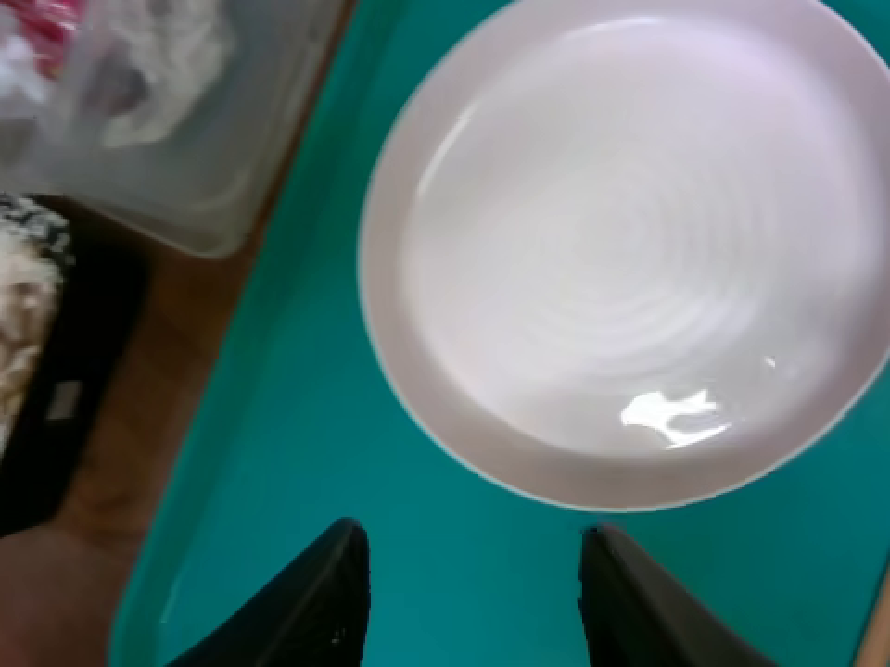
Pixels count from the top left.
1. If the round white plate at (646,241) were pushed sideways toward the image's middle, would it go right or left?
left
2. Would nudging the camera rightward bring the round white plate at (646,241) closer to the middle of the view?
yes
